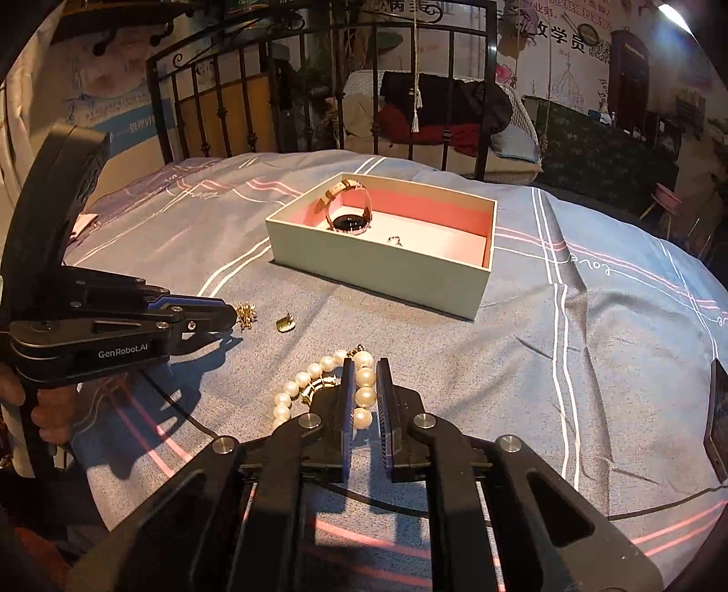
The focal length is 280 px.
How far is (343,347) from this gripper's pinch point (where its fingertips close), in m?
0.061

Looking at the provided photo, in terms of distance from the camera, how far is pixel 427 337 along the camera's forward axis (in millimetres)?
194

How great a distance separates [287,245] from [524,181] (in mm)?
1431

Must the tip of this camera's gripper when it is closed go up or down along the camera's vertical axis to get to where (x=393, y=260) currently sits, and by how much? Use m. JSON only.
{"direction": "up", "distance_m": 0.062}

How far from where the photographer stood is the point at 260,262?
26.8 centimetres

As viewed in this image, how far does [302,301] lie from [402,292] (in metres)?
0.081

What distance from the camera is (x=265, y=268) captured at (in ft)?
0.853

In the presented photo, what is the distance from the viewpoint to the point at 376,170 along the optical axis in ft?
1.477

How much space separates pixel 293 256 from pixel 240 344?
101 millimetres

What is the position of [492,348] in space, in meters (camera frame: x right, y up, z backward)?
(0.090, -0.037, -0.177)

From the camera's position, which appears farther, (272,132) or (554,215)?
(272,132)

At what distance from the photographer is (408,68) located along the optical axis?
180.6 centimetres

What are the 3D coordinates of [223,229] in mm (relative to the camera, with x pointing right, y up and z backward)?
(-176, 82, -317)

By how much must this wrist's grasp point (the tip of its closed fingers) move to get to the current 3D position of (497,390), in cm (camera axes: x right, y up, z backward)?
(8.1, -2.2, -2.1)

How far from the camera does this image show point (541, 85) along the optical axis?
1.580 m

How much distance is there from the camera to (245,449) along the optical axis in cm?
6.4

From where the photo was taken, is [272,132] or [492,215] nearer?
[492,215]

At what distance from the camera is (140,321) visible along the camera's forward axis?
0.100 meters

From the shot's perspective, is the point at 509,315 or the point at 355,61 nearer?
the point at 509,315

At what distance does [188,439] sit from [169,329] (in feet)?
0.225

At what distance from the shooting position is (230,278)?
9.72 inches

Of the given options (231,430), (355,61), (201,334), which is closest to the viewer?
(231,430)

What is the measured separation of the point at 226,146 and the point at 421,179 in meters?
0.851

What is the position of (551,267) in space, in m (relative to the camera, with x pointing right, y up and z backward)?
(0.213, 0.031, -0.264)

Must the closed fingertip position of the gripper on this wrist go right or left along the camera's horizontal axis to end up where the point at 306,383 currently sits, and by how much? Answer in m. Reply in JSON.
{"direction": "left", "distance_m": 0.034}

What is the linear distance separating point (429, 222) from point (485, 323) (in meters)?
0.169

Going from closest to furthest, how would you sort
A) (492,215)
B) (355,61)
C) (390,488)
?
(390,488)
(492,215)
(355,61)
